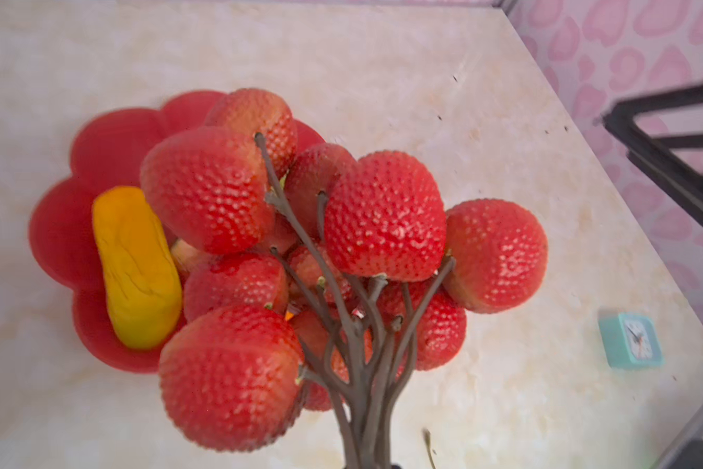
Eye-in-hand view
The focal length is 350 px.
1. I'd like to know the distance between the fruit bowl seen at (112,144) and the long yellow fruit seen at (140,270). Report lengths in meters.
0.118 meters
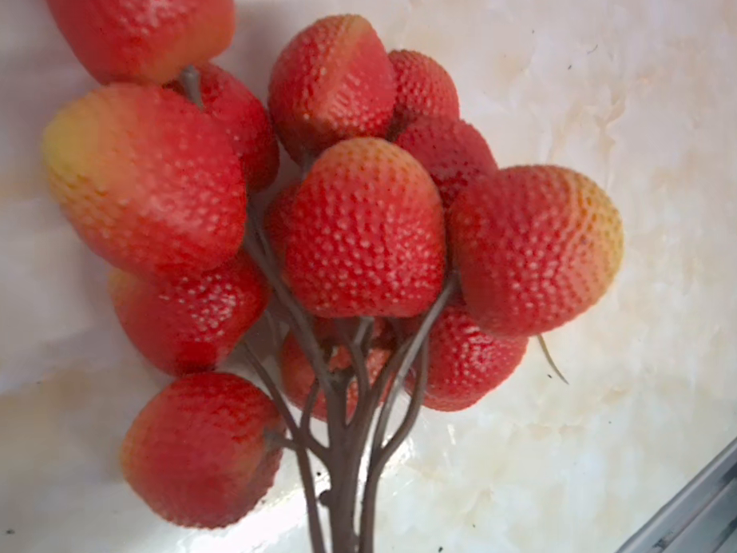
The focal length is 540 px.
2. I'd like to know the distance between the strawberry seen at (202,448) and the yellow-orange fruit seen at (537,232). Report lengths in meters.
0.085 meters
